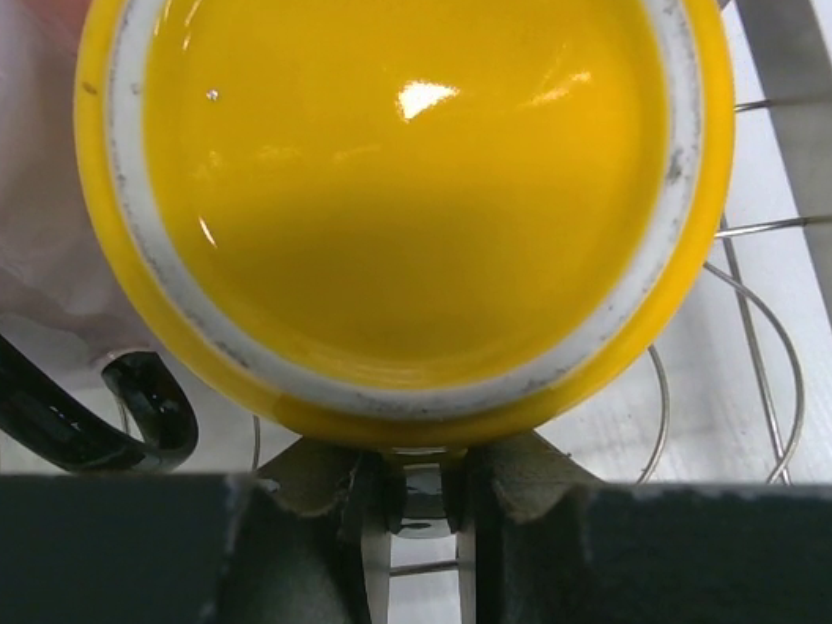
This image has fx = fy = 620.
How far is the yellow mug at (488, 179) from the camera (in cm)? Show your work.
True size ~ 7.9 cm
Edge pixels: (82, 179), (727, 179)
Size in the image = 727 - 82 = 645 px
Depth = focal length * true size / size in the image = 620 * 7.9 / 645 = 7.6 cm
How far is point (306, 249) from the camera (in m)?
0.077
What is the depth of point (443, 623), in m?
0.199
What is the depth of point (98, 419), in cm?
12.5
